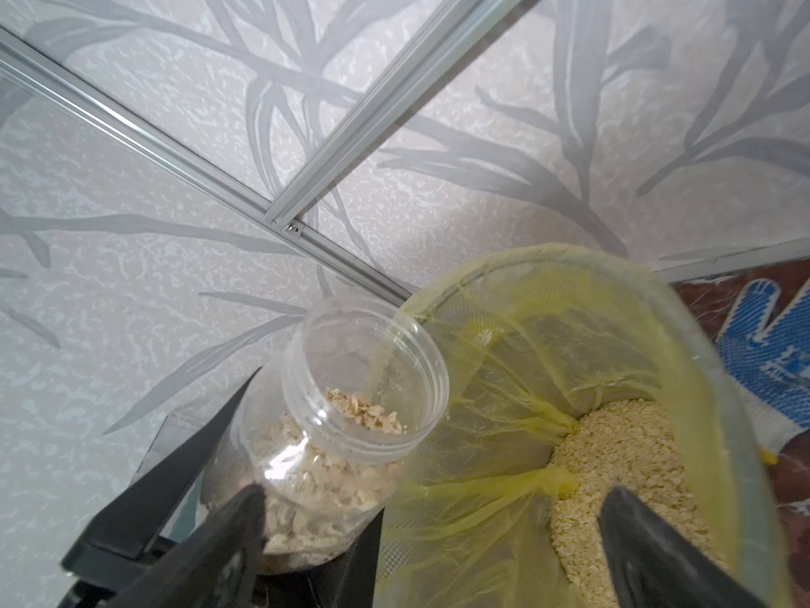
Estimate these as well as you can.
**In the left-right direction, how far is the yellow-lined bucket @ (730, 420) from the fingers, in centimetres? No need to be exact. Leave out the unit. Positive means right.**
11

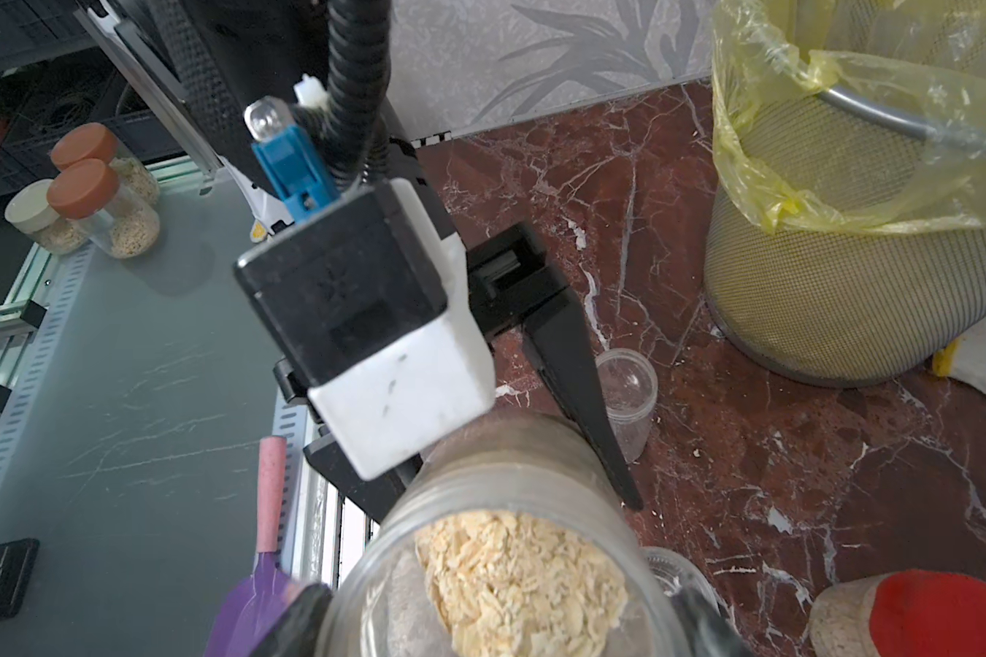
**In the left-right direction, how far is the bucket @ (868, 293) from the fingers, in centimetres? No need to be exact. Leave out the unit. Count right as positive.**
26

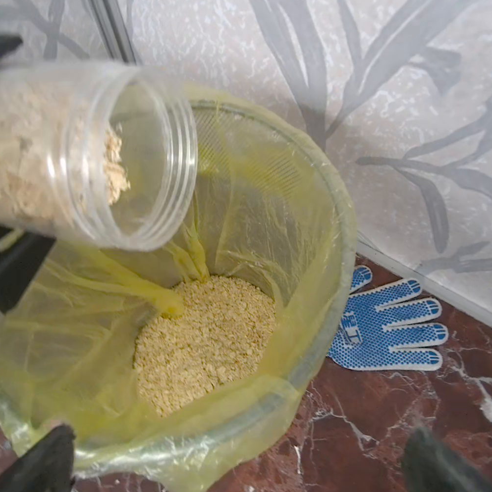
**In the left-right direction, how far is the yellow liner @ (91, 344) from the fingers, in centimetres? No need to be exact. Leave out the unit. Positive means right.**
-14

